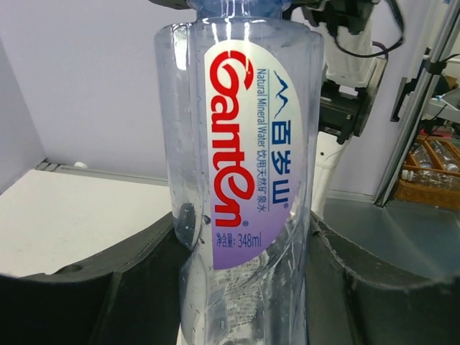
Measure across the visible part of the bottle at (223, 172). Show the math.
Real size ~ 4.5 cm
Opposite edges: (168, 172), (313, 172)
Size in pixels = 313 - 168 = 145 px
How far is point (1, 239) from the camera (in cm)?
69.9
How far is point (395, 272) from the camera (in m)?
0.073
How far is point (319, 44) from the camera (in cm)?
8.8
